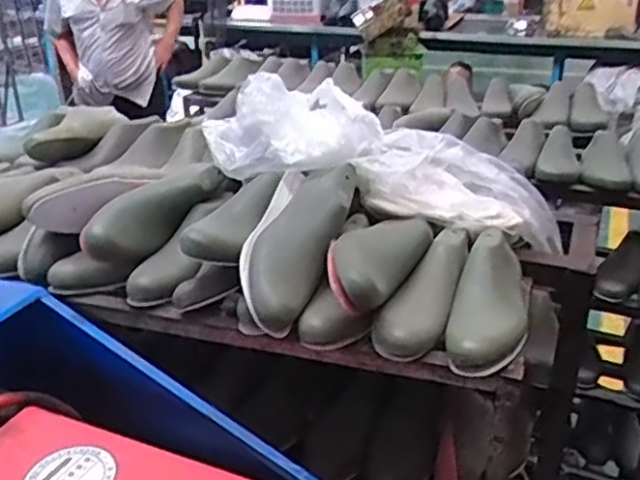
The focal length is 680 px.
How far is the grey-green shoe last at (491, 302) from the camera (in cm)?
87.4
